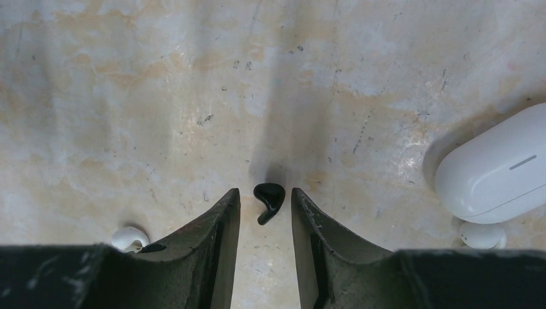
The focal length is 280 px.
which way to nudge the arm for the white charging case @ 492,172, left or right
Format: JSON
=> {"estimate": "right"}
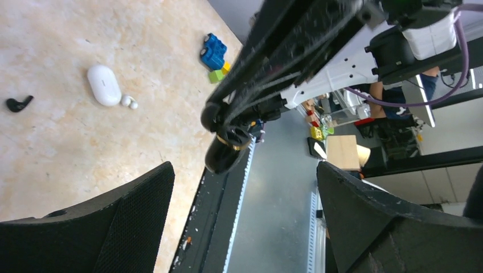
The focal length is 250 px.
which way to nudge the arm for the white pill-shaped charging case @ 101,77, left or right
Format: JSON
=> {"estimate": "left"}
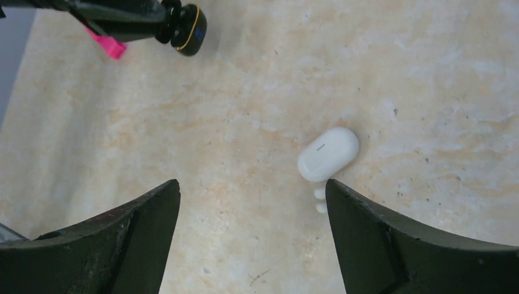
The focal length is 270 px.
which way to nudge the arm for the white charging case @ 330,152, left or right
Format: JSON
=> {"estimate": "right"}
